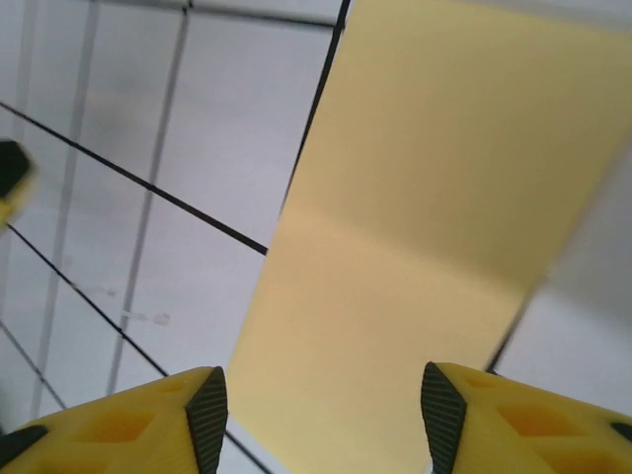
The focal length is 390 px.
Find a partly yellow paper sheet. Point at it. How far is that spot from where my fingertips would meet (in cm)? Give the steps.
Where the fingertips would meet: at (324, 385), depth ≈ 9.3 cm
Partly yellow paper sheet: at (472, 123), depth ≈ 12.9 cm
Ahead = object depth - fingertip depth = 12.9 - 9.3 = 3.6 cm
Right of the fingertips ≈ 5.0 cm
Down from the fingertips ≈ -7.3 cm
Distance = √(ahead² + right² + down²) = √(3.6² + 5.0² + (-7.3)²) = 9.6 cm
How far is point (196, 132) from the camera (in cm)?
20.6
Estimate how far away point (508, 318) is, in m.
0.126
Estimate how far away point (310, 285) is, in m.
0.169
